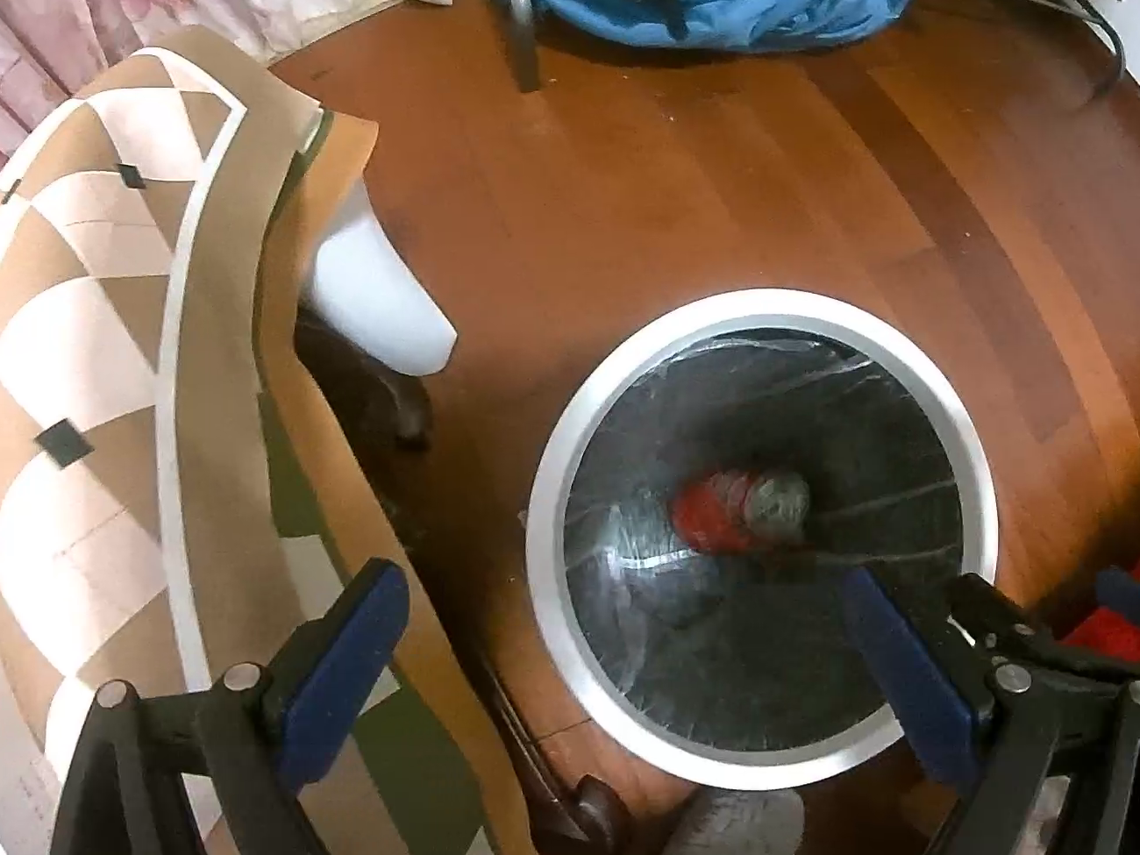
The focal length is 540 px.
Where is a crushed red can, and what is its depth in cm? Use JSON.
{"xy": [733, 510], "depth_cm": 40.6}
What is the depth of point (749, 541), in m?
0.410
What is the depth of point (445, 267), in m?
0.553
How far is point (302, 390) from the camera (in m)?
0.245
